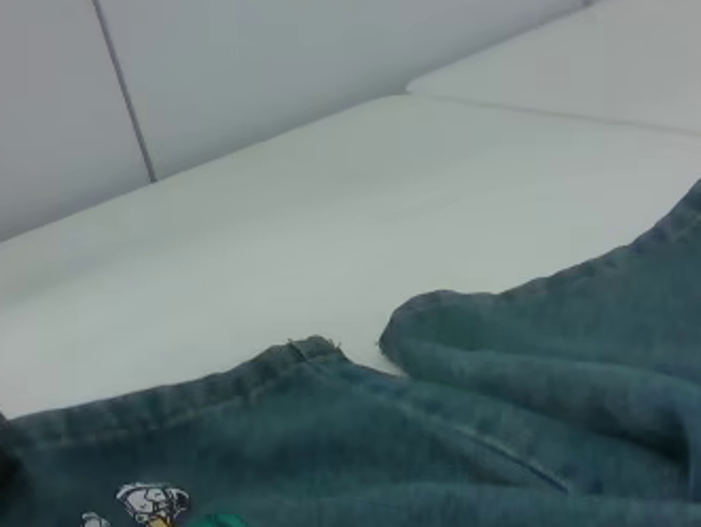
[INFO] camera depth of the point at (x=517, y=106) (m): 0.849
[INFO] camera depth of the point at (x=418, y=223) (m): 0.687
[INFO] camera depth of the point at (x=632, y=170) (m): 0.676
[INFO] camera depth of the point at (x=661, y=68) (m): 0.838
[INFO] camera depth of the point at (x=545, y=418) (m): 0.410
